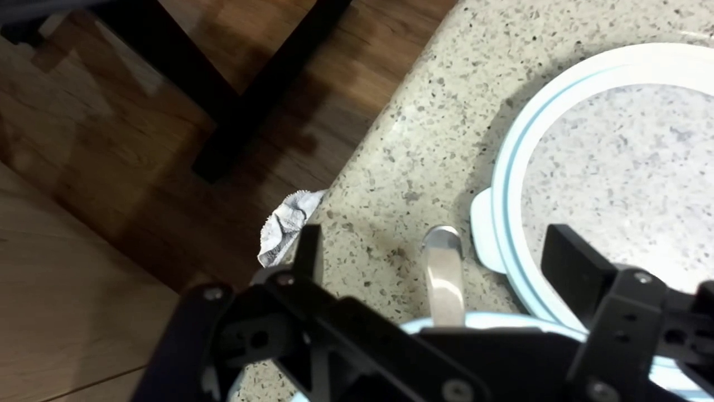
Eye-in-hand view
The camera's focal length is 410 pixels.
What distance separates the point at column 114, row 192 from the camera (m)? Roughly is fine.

1.19 m

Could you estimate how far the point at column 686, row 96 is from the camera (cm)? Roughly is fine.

24 cm

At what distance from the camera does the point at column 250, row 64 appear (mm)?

1269 mm

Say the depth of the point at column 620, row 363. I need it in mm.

77 mm

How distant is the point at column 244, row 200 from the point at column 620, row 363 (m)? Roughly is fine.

1.14 m

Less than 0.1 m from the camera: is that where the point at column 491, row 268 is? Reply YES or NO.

NO

